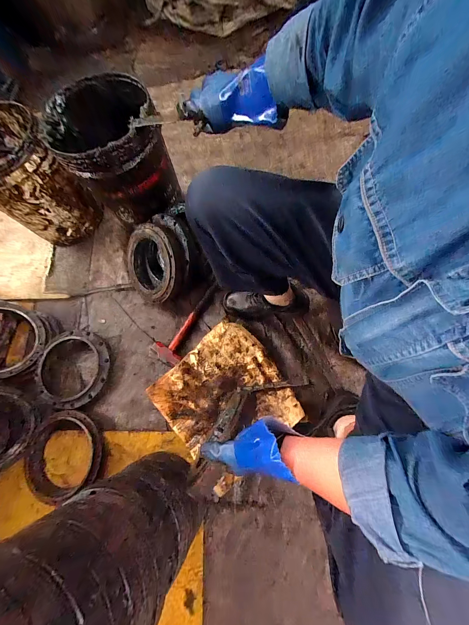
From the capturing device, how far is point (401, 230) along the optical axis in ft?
0.633

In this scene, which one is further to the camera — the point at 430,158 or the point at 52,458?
the point at 52,458

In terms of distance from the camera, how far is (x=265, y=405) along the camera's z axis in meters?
0.699

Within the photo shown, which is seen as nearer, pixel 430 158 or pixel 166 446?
pixel 430 158

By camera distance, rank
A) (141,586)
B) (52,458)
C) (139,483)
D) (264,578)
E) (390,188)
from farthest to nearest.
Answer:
(52,458)
(264,578)
(139,483)
(141,586)
(390,188)

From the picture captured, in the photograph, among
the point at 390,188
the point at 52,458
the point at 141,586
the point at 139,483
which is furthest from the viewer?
the point at 52,458

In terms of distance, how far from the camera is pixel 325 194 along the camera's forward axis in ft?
1.268

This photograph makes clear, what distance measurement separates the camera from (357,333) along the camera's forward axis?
0.261 m

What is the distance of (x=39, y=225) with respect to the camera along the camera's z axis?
2.629 feet

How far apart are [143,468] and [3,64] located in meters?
2.014

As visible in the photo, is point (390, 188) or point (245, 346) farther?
point (245, 346)

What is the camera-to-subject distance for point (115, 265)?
2.849 ft

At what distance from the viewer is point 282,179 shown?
383 millimetres

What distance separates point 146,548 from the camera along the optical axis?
39.8 cm

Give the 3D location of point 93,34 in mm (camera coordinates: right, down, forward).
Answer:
(-651, -1283, 1116)

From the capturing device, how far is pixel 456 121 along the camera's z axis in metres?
0.155

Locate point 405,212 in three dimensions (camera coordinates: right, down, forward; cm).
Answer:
(13.3, -7.7, 18.8)

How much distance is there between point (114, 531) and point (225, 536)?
0.383 m

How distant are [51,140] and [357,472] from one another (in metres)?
0.921

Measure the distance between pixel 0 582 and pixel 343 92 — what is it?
2.172 ft

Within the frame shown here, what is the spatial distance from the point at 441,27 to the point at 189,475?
762 mm

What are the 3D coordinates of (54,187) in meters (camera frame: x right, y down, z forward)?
(-0.544, -0.379, 0.734)

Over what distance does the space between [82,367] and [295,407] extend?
2.239 feet
